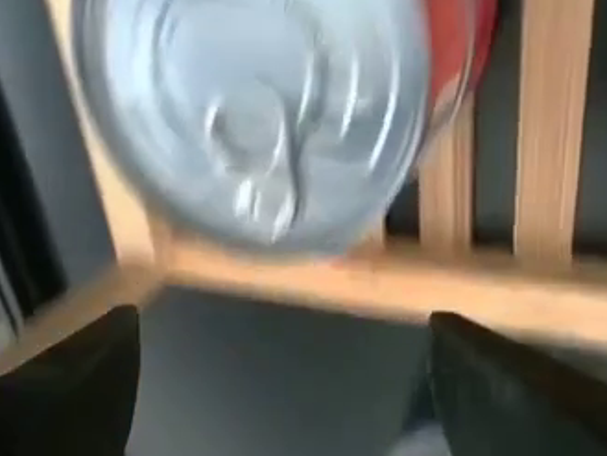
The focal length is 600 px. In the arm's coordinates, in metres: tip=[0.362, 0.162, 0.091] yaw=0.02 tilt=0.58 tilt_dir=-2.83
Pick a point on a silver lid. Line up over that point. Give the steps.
Silver lid: at (251, 41)
Spot straight below the gripper: (433, 172)
Offset right in the picture ≈ -0.026 m
Offset up in the picture ≈ 0.046 m
Picture right, in the arm's axes = (cos(yaw), sin(yaw)) = (cos(0.02), sin(0.02)) = (1.000, 0.020)
Picture up, in the arm's axes = (-sin(yaw), cos(yaw)) = (-0.020, 1.000)
Move = offset right × picture right + offset up × picture up = -0.026 × (1.000, 0.020) + 0.046 × (-0.020, 1.000) = (-0.027, 0.045) m
New position = tip + move = (0.362, 0.162) + (-0.027, 0.045) = (0.335, 0.207) m
Length of the move = √((-0.027)² + 0.045²) = 0.052 m
Lined up before moving (within 0.02 m)? 0.052 ≥ 0.02, so no
